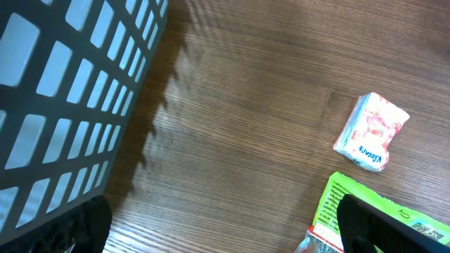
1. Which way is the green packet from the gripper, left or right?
Right!
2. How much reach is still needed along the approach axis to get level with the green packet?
Something like 12.8 cm.
